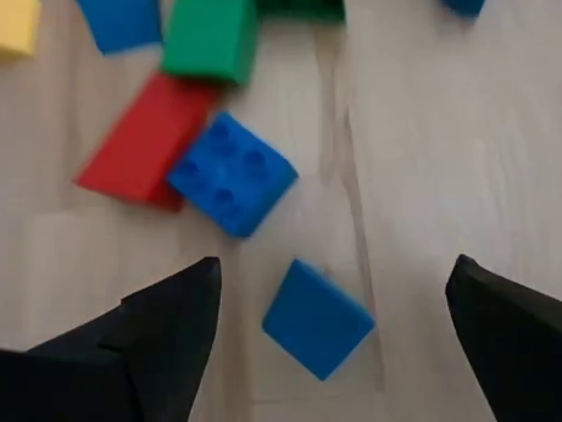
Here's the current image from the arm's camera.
Does a push to the right in the image carry the small blue block near (318,318) away from or toward the red bar?
A. away from
B. toward
A
Two claims: the small blue block near (318,318) is to the left of the red bar, or the small blue block near (318,318) is to the right of the red bar, from the camera's view. Which direction appears in the true claim: left or right?
A. left
B. right
B
